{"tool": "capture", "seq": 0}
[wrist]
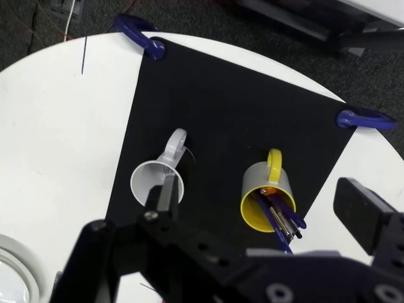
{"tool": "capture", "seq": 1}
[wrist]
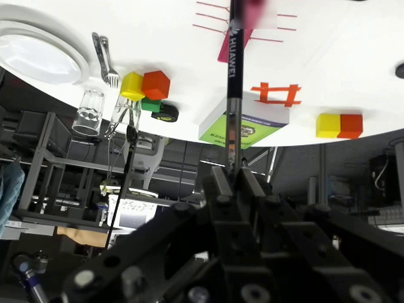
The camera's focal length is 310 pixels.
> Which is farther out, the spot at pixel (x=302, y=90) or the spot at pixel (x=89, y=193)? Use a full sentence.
For the spot at pixel (x=302, y=90) versus the spot at pixel (x=89, y=193), the deeper object is the spot at pixel (x=89, y=193).
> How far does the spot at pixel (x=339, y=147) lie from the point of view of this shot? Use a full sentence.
From where the picture was taken, the spot at pixel (x=339, y=147) is about 2.996 m away.
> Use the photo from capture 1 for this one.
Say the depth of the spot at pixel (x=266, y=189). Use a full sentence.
Measured from the camera, the spot at pixel (x=266, y=189) is 0.153 m away.
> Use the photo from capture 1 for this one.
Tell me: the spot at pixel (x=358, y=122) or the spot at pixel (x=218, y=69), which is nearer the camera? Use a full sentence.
Checking the spot at pixel (x=358, y=122) against the spot at pixel (x=218, y=69), the one with less depth is the spot at pixel (x=218, y=69).
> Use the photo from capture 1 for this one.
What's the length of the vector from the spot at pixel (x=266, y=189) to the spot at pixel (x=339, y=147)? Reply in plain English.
Straight-line distance, the spot at pixel (x=266, y=189) to the spot at pixel (x=339, y=147): 3.112 m.
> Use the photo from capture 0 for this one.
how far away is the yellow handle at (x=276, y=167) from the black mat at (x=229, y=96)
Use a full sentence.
Going straight from the black mat at (x=229, y=96) to the yellow handle at (x=276, y=167) covers 0.143 m.
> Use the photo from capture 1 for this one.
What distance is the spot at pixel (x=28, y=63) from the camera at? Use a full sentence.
Along the camera's viewing axis, the spot at pixel (x=28, y=63) is 0.731 m out.
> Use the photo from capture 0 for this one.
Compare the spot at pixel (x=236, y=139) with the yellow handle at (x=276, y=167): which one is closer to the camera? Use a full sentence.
Looking at the spot at pixel (x=236, y=139) and the yellow handle at (x=276, y=167), the camera sits closer to the yellow handle at (x=276, y=167).
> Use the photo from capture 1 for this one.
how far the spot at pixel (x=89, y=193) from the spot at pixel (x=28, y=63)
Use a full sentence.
The straight-line distance between the spot at pixel (x=89, y=193) and the spot at pixel (x=28, y=63) is 4.155 m.
